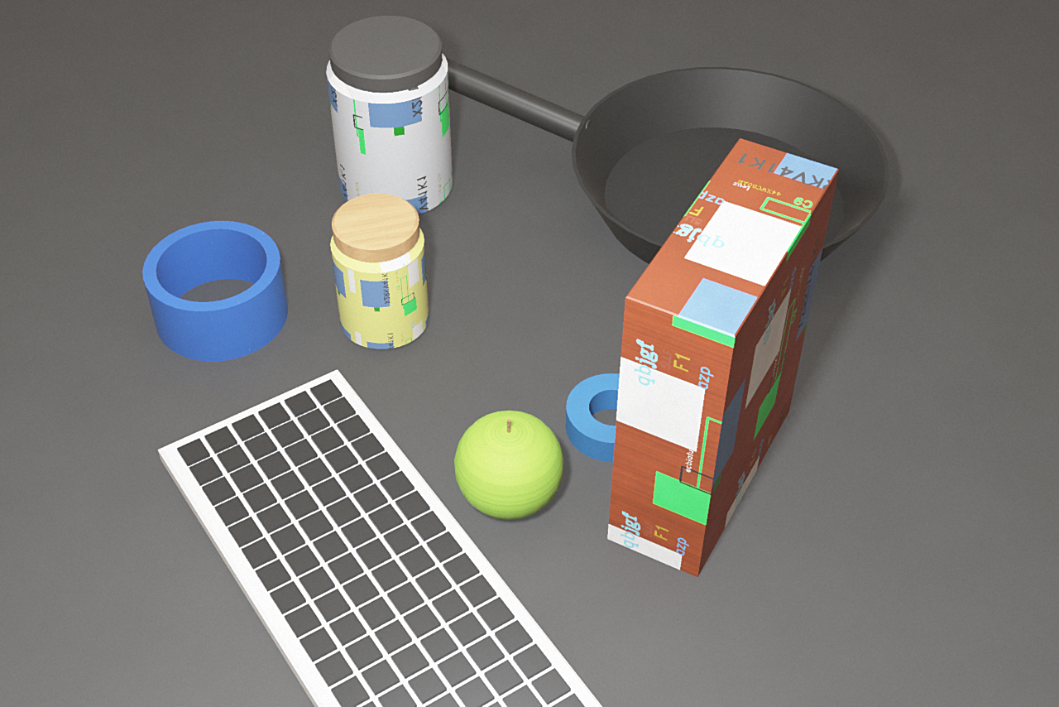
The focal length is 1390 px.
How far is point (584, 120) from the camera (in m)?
1.09
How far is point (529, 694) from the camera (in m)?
0.77
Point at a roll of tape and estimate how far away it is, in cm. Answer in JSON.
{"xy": [210, 262], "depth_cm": 101.3}
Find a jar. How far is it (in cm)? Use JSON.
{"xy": [390, 111], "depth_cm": 99.7}
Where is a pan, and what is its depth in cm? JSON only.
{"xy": [689, 137], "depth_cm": 114.5}
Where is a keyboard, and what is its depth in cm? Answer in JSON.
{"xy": [361, 561], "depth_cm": 83.2}
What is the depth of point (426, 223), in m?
1.07
